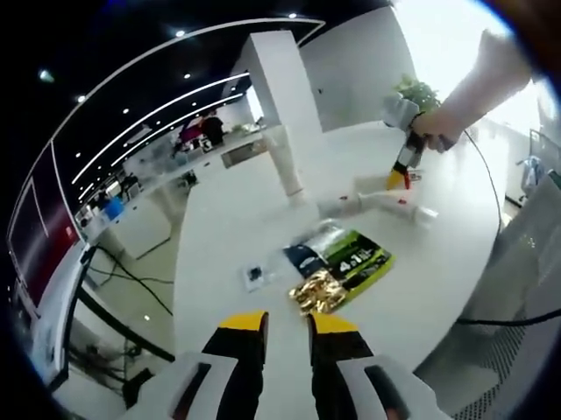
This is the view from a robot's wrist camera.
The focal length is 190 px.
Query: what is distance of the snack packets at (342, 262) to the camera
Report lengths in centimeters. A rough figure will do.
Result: about 26cm
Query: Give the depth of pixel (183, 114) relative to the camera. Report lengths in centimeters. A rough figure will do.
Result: about 394cm
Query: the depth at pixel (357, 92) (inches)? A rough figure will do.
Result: about 85in
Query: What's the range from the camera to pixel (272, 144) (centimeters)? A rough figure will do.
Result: about 35cm
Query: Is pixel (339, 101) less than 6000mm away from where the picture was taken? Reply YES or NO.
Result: YES
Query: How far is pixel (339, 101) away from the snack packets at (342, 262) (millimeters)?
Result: about 3266mm
